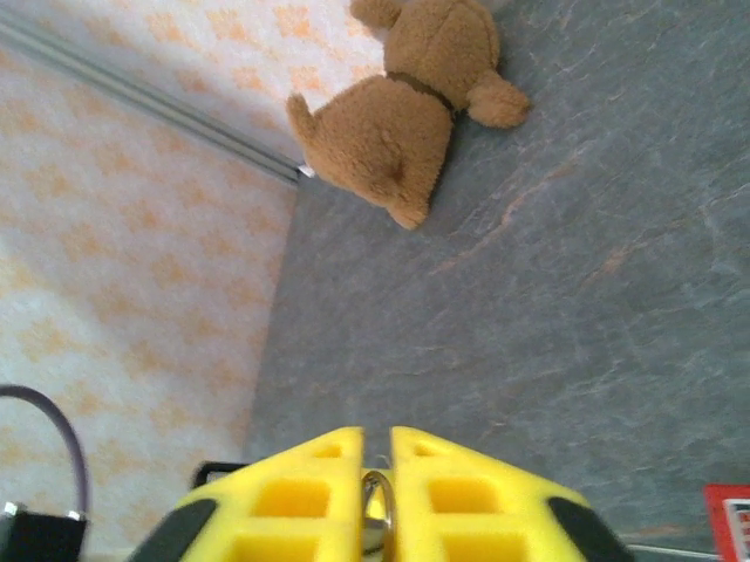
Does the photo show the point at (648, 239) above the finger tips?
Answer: yes
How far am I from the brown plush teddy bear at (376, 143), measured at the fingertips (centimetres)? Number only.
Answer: 38.4
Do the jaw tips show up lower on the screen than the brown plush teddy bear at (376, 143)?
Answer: yes
